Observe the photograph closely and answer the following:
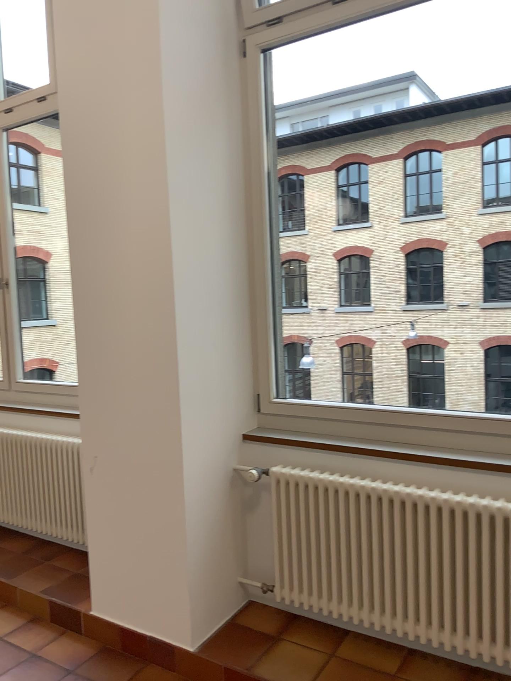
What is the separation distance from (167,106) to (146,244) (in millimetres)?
546

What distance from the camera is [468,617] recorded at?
6.77 ft

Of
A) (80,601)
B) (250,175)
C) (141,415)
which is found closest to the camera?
(141,415)

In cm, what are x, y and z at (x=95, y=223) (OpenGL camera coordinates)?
(-70, 48, -248)

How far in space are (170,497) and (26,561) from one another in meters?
1.42

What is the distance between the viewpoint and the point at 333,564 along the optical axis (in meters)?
2.37

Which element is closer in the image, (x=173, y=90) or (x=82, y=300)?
(x=173, y=90)

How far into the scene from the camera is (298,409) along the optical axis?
266 centimetres

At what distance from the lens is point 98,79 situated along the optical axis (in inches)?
94.3

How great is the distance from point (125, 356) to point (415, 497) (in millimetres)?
1321

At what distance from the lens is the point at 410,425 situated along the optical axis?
2.34 metres

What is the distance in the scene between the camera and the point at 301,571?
247 centimetres

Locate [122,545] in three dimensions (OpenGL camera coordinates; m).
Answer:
(-0.60, -0.97, -2.57)

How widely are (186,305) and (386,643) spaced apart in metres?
1.61

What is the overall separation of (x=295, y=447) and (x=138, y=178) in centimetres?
136

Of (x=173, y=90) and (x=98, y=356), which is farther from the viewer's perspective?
(x=98, y=356)

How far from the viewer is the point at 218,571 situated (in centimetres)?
249

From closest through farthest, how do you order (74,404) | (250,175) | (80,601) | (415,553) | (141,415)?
(415,553)
(141,415)
(250,175)
(80,601)
(74,404)

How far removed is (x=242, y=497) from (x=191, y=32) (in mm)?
2019

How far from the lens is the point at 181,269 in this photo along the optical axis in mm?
2273

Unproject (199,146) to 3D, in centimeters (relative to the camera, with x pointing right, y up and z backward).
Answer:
(-23, 78, -236)

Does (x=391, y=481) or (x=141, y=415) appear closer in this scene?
(x=391, y=481)

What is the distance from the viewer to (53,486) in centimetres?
335
